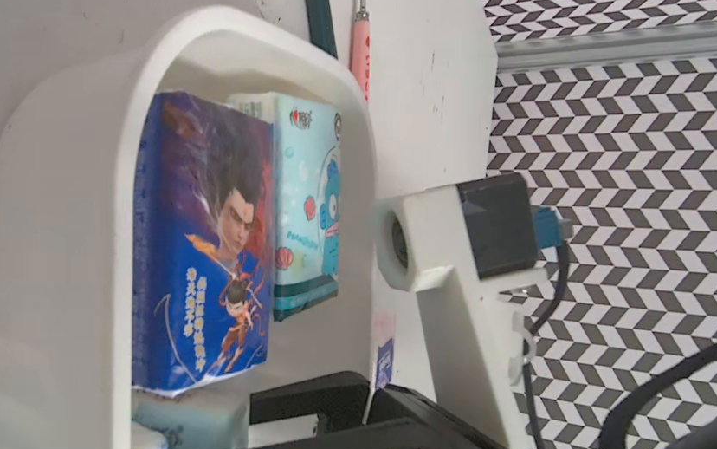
A string stretched from pixel <452, 5> to pixel <116, 373> would measure 59.9 cm.
From the lens, pixel <100, 170> is about 12.7 cm away.
Judging by eye, pixel <116, 373> is 12.6 cm from the camera.
